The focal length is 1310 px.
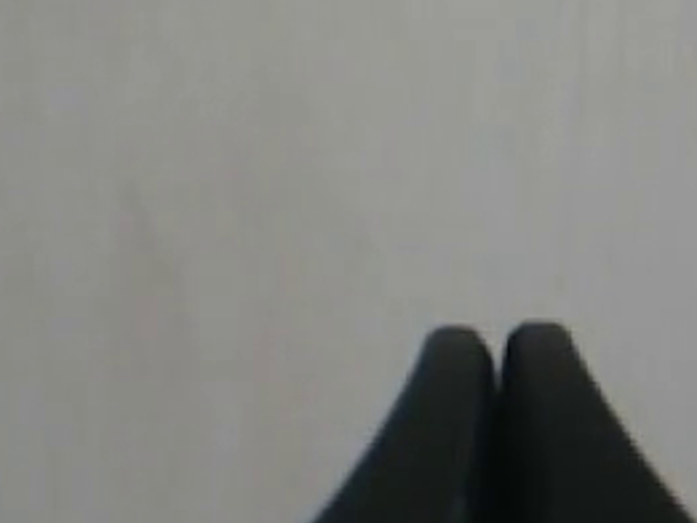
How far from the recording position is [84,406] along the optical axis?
0.206m

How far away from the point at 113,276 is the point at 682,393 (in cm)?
8.9

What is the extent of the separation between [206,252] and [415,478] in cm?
11.4

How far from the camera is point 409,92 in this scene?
0.197m

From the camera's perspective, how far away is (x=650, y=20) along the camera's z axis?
19.6 cm

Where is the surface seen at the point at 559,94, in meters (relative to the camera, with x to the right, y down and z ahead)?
(0.032, -0.025, 0.198)

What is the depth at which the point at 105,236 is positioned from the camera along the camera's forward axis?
201 millimetres

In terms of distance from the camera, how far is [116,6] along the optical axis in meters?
0.194

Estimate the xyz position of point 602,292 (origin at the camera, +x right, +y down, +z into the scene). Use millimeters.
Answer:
(39, 5, 204)

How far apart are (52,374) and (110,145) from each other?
1.37 inches

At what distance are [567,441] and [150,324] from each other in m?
0.117

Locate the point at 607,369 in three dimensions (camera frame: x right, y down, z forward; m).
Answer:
(0.040, 0.017, 0.207)

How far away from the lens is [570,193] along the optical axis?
20.1 centimetres

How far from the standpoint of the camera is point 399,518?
87 millimetres

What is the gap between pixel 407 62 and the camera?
196 mm

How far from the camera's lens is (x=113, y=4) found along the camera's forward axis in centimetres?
19.3

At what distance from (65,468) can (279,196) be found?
0.050 meters
